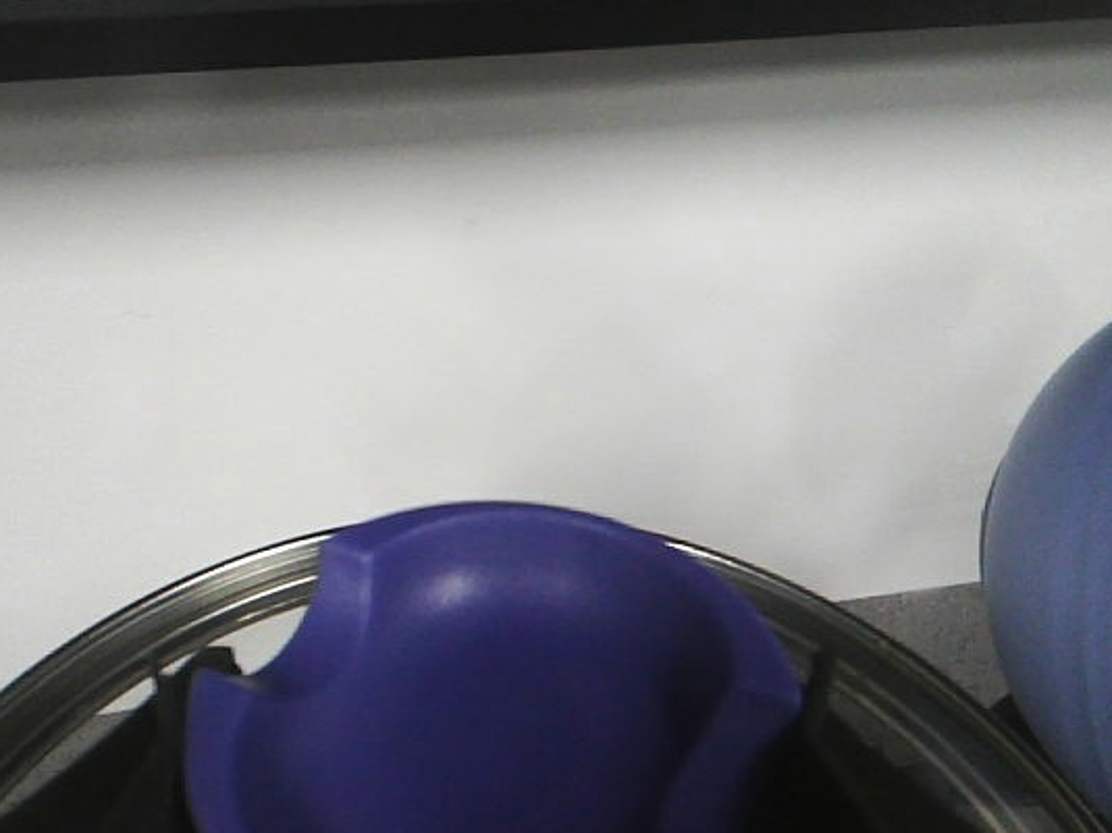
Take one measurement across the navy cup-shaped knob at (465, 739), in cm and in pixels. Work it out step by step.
Physical size ≈ 5.3 cm
Endpoints: (188, 739), (774, 739)
Size in the image = 774 − 188 = 586 px
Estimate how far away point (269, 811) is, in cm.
9.1
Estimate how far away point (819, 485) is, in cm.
50.1
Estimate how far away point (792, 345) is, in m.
0.45
